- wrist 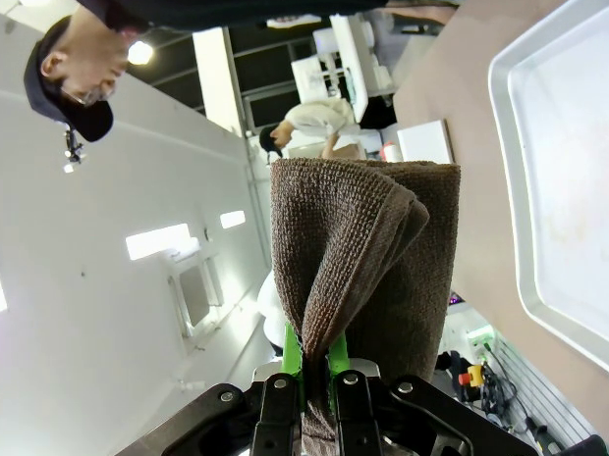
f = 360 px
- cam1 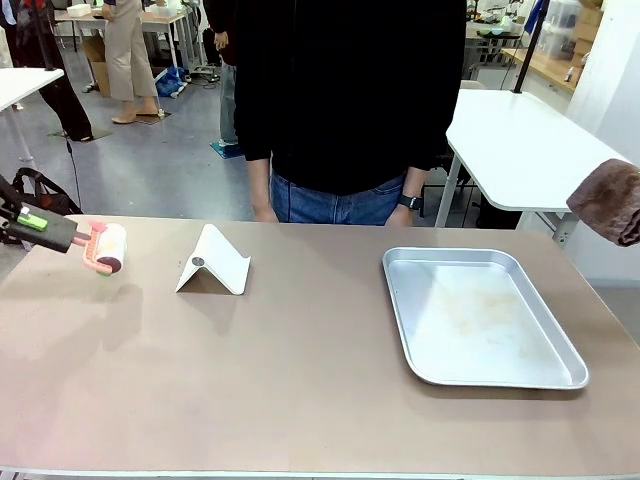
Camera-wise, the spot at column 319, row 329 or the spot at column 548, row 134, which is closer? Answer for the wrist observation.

spot at column 319, row 329

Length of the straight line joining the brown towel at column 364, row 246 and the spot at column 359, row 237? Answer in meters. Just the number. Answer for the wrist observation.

0.004

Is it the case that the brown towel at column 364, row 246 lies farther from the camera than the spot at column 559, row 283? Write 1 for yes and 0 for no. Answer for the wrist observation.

0

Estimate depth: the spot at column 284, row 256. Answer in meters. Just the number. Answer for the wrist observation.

0.134

